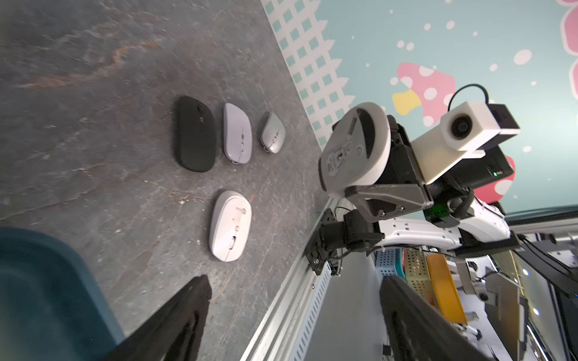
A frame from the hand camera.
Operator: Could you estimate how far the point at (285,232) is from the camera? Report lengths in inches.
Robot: It's roughly 16.9in from the lens.
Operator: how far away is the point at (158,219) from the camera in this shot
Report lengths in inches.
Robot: Around 9.5in.
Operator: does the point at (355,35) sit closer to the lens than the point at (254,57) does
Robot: no
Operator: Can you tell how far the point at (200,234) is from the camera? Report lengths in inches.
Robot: It's roughly 10.9in from the lens.
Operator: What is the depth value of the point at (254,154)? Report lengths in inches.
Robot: 16.4in, roughly.
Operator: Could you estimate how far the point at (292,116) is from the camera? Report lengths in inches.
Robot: I'd estimate 23.9in.
